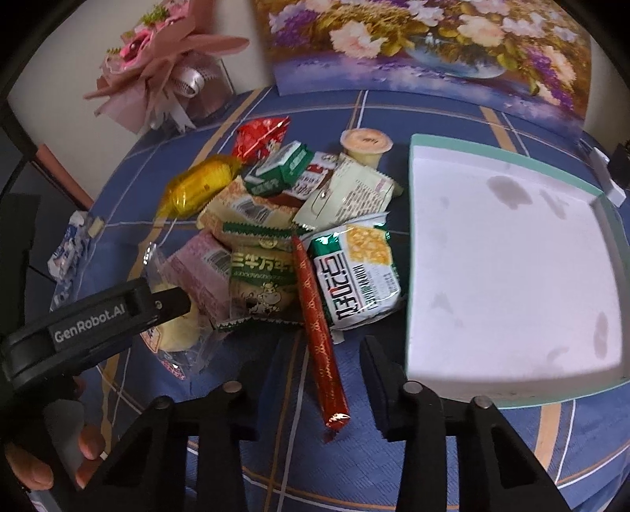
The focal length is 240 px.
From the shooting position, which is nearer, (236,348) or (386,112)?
(236,348)

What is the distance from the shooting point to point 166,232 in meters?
0.251

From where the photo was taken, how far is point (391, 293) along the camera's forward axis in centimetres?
14.4

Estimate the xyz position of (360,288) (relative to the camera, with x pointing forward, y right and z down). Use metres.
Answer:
(0.148, 0.026, 0.007)

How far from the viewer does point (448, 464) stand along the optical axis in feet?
0.357

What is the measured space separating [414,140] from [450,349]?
0.189 m

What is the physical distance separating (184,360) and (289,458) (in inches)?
4.03

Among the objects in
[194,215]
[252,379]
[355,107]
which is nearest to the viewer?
[252,379]

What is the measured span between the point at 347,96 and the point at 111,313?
0.405m

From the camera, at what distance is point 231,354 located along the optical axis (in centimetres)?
17.3

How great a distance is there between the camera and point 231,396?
0.228 ft

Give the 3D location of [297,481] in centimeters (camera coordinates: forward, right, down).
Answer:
(12.4, -1.5, 14.2)

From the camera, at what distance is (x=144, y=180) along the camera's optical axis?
338 millimetres

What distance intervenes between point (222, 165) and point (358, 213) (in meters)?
0.153

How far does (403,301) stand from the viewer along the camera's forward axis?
0.489 feet

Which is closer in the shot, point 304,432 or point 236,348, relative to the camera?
point 304,432

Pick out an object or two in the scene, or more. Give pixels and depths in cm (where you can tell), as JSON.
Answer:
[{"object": "flower painting", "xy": [433, 43]}, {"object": "jelly cup", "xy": [366, 146], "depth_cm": 19.0}, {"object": "green cracker pack", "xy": [358, 280], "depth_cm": 14.9}, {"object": "long red stick snack", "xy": [319, 335], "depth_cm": 11.3}]

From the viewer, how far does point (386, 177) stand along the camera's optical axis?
19.8 cm
